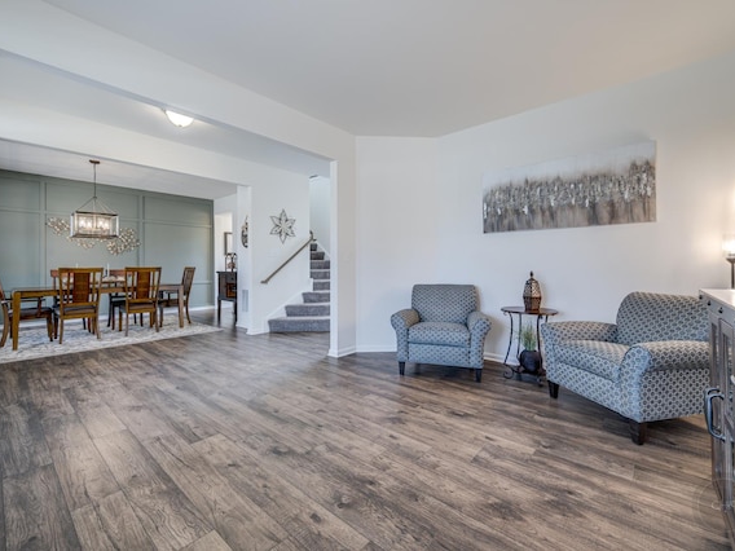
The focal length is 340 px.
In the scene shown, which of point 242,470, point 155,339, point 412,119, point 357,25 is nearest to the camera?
point 242,470

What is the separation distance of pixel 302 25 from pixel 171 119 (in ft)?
6.60

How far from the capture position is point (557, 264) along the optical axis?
3.38 metres

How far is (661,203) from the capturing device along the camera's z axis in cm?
286

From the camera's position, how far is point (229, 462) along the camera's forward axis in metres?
1.81

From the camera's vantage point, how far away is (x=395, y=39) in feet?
7.80

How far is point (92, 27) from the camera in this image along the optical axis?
2.20 metres

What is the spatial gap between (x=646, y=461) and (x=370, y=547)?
5.29 ft

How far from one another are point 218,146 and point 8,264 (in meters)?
4.46

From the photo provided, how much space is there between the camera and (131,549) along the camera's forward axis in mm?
1244

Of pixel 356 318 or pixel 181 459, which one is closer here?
pixel 181 459

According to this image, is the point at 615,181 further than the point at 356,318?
No

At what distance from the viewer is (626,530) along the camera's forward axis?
4.47 feet

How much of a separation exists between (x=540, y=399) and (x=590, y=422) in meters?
0.42

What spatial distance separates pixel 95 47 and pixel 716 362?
3.81 m

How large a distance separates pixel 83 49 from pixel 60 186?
5497 mm

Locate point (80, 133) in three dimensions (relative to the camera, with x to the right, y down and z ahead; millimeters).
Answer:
(-3145, -1551, 3628)

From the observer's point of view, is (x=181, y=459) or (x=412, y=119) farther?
(x=412, y=119)

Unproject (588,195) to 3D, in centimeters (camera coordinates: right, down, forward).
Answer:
(203, -73, 317)

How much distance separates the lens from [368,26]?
224cm

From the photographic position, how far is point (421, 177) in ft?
13.9

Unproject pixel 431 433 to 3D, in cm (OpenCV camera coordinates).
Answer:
(40, 101, 215)

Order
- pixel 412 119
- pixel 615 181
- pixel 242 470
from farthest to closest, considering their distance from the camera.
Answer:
pixel 412 119
pixel 615 181
pixel 242 470
